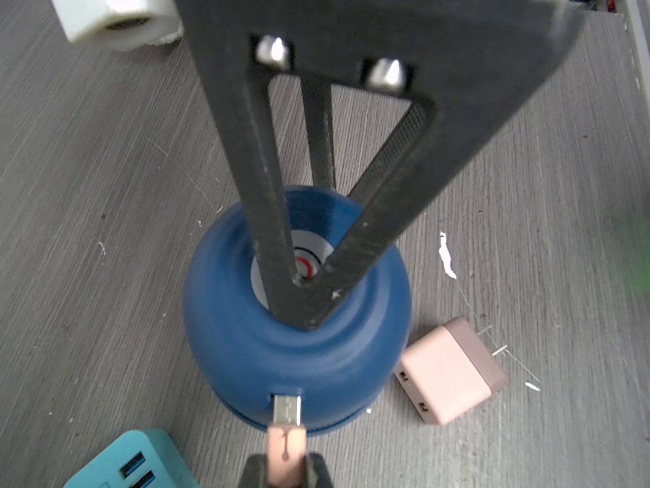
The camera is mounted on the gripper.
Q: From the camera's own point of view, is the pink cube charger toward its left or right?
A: Right
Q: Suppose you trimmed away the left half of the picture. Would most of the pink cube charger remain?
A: Yes
